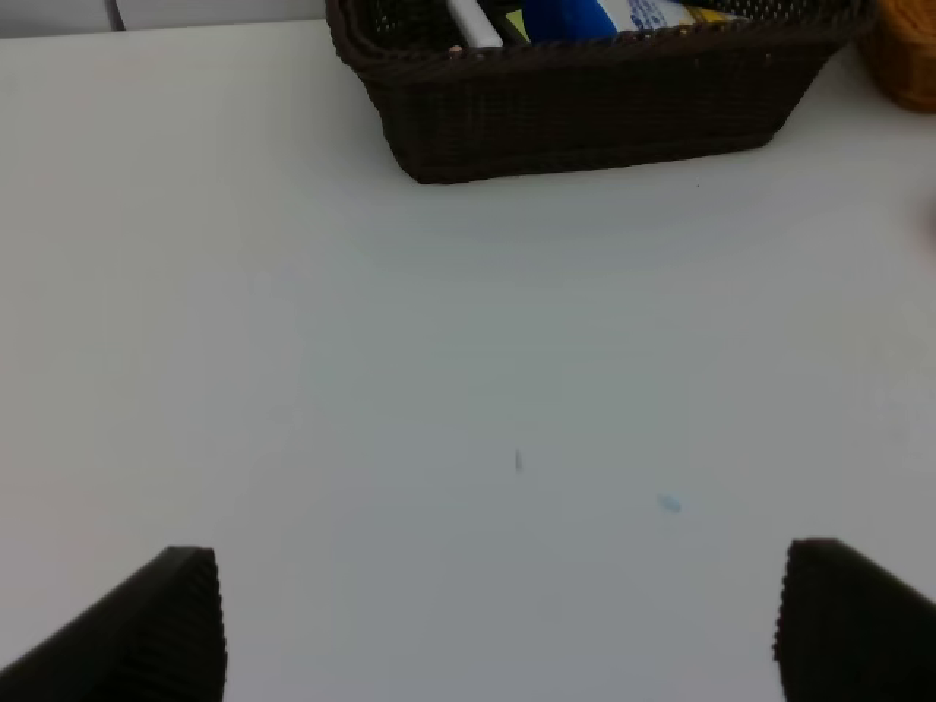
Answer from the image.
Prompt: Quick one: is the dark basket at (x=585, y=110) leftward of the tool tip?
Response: No

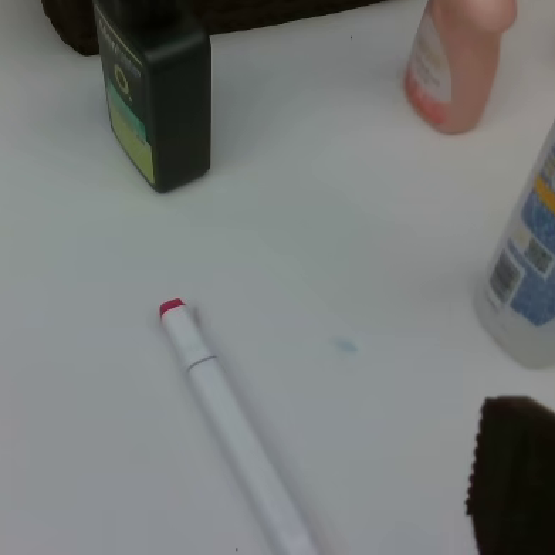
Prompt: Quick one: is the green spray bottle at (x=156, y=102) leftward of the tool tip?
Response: Yes

